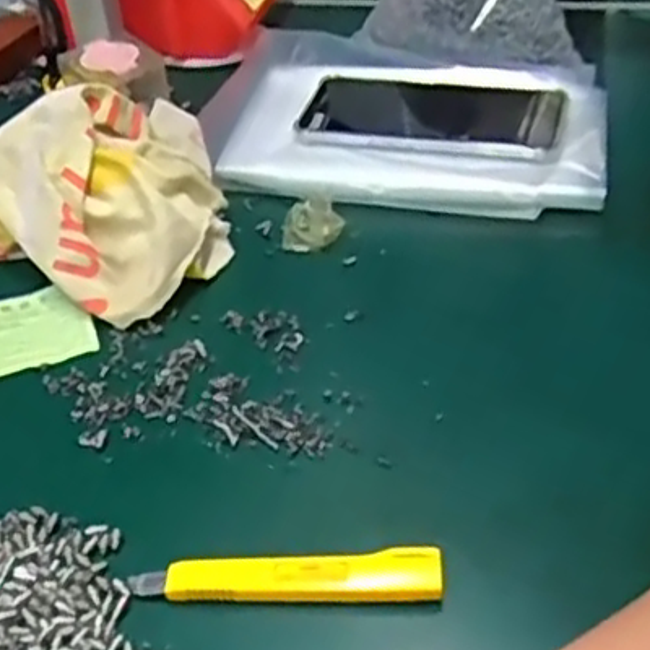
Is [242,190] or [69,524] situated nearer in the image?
[69,524]

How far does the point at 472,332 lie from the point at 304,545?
18.4cm

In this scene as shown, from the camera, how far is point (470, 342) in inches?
20.86

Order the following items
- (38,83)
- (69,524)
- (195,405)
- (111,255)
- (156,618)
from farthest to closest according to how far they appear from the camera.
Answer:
(38,83) → (111,255) → (195,405) → (69,524) → (156,618)

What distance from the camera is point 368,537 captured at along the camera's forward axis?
0.41 m

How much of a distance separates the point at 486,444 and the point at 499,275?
0.419ft

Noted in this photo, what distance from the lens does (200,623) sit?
15.12 inches

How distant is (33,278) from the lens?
570 millimetres

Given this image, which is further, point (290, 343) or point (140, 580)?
point (290, 343)

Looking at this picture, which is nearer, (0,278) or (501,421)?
(501,421)

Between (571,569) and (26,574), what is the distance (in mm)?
232

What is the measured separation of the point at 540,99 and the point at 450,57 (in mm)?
68

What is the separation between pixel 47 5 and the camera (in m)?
0.68

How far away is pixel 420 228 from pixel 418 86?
144mm

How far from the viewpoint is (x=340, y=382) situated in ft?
1.60

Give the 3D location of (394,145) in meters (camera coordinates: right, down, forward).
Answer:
(0.043, -0.111, 0.607)

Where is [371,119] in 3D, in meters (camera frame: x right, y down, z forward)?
(0.033, -0.149, 0.712)

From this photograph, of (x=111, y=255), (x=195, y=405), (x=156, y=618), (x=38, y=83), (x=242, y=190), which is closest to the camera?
(x=156, y=618)

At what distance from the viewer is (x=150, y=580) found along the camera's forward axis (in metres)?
0.40

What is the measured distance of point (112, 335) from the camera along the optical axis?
1.710ft

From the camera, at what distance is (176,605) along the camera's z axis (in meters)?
0.39

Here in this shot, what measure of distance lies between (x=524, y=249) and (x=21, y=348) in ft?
0.96

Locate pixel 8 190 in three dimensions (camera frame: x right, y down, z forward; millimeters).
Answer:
(-180, -76, 547)
